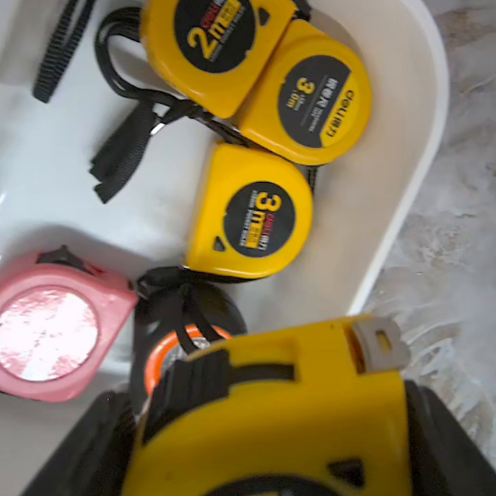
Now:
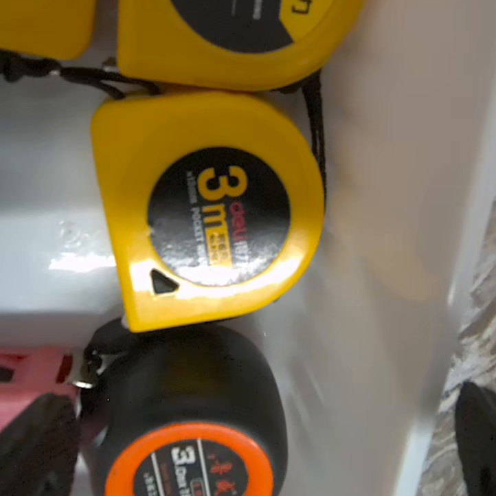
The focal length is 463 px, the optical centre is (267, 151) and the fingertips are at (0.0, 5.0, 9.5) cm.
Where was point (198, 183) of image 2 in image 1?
[257, 198]
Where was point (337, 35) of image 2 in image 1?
[341, 151]
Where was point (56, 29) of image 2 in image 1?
[224, 105]
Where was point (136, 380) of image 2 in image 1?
[171, 301]
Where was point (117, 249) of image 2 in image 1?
[201, 219]
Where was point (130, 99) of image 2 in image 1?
[235, 145]
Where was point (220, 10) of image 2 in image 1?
[296, 121]
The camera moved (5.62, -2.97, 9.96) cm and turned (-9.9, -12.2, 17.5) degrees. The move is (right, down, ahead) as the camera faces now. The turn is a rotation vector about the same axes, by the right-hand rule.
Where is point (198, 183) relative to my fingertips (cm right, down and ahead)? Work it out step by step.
In image 1: (257, 198)
Lens distortion: small
With the camera's turn undone = (257, 198) rotated by (9.9, 12.2, -17.5) degrees = (358, 104)
Disparity in x = 358 - 198 = 160 px
Pixels from centre = 358 - 267 = 91 px
Depth = (focal length × move right - pixels from centre × move ahead) / disparity = (463 × 5.62 - 91 × 9.96) / 160 = (2602.06 - 906.36) / 160 = 1695.7 / 160 = 10.6 cm
Right of the camera = (x - centre x) × depth / focal length = (198 - 267) × 10.6 / 463 = -1.6 cm
Down from the camera = (y - centre y) × depth / focal length = (183 - 151) × 10.6 / 463 = 0.7 cm
From the fingertips = (right, down, depth) - fingertips = (-1.6, 0.7, 10.6) - (0.0, 5.0, 9.5) = (-1.6, -4.3, 1.1) cm
Between the fingers? no
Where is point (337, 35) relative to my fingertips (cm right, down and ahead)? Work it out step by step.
In image 1: (341, 151)
Lens distortion: small
With the camera's turn undone = (341, 151) rotated by (9.9, 12.2, -17.5) degrees = (432, 29)
Disparity in x = 432 - 337 = 95 px
Pixels from centre = 432 - 267 = 165 px
Depth = (focal length × move right - pixels from centre × move ahead) / disparity = (463 × 5.62 - 165 × 9.96) / 95 = (2602.06 - 1643.4) / 95 = 958.66 / 95 = 10.1 cm
Right of the camera = (x - centre x) × depth / focal length = (337 - 267) × 10.1 / 463 = 1.5 cm
Down from the camera = (y - centre y) × depth / focal length = (35 - 151) × 10.1 / 463 = -2.5 cm
From the fingertips = (right, down, depth) - fingertips = (1.5, -2.5, 10.1) - (0.0, 5.0, 9.5) = (1.5, -7.5, 0.6) cm
Between the fingers? no
